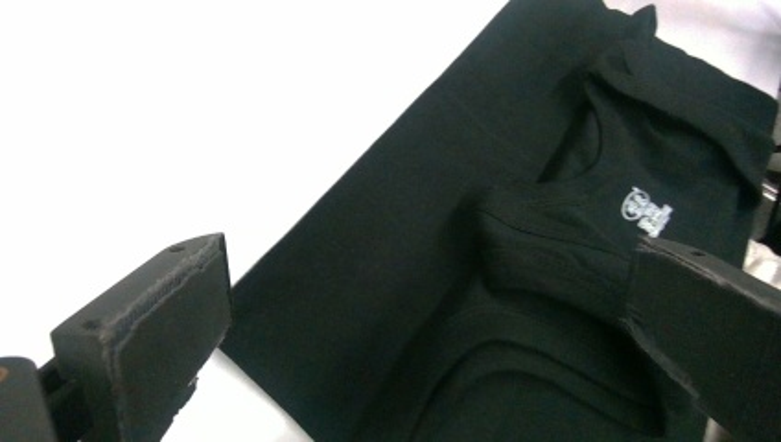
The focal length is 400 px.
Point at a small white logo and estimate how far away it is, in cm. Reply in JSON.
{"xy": [638, 209], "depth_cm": 22.0}
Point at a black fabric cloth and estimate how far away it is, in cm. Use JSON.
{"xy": [406, 337], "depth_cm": 18.4}
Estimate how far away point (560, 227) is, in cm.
19.5
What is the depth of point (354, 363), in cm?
17.6
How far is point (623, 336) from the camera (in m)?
0.184
